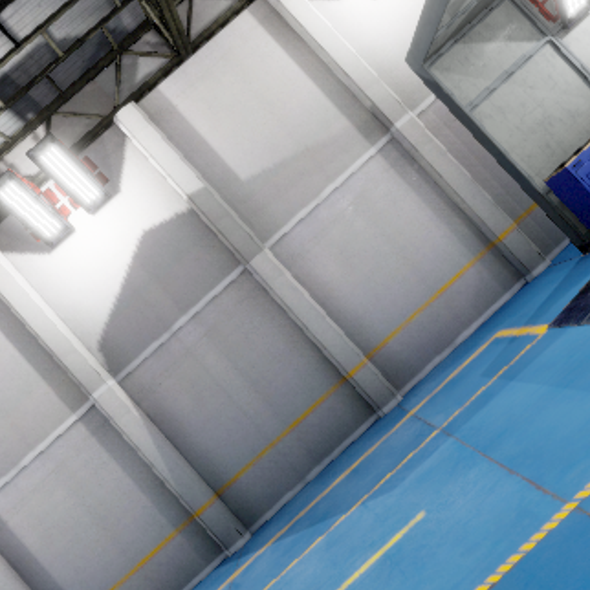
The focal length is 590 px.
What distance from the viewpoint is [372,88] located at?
1193 cm

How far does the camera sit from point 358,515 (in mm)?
7184

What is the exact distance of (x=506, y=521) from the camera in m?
4.30

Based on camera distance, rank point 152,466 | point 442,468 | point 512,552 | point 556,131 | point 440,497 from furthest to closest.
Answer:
point 152,466, point 556,131, point 442,468, point 440,497, point 512,552

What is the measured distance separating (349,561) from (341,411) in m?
5.50

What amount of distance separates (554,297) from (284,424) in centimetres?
553

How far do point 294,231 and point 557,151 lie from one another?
5005 millimetres

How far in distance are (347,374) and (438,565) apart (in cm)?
691

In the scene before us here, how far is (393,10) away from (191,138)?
4915 millimetres

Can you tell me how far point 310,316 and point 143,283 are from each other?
342cm

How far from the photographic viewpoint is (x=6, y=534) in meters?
11.4

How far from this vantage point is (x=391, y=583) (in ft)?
16.0

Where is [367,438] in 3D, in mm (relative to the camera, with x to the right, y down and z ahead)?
(1347, 2683, 10690)

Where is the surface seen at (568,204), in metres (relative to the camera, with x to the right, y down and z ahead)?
(4.42, -1.44, 9.44)

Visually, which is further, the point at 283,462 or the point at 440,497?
the point at 283,462

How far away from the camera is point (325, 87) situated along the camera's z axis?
12.2m

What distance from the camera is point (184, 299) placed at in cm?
1182

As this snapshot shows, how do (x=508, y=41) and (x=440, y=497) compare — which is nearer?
(x=440, y=497)

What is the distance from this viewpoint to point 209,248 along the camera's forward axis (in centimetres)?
1191

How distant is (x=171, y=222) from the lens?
472 inches

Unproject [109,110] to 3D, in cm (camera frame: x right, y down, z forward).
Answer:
(-378, -372, 1228)

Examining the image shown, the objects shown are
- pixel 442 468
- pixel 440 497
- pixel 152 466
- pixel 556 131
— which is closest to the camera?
pixel 440 497

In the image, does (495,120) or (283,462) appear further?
(283,462)
